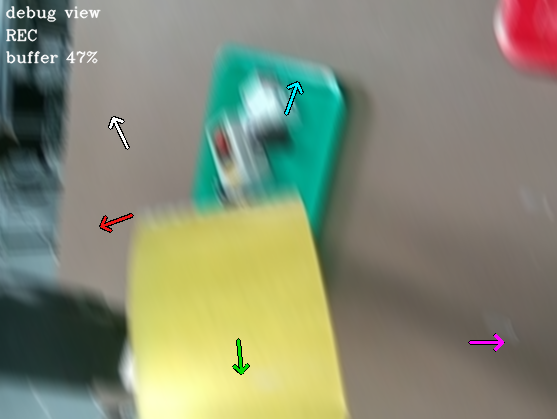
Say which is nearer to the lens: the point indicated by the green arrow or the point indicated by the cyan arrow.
point indicated by the green arrow
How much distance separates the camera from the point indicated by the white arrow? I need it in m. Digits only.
1.214
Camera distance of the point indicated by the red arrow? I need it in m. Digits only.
1.269
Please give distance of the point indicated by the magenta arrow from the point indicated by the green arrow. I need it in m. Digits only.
0.501
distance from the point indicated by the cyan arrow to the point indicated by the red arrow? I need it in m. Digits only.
0.668
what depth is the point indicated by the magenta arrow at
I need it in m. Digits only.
0.580
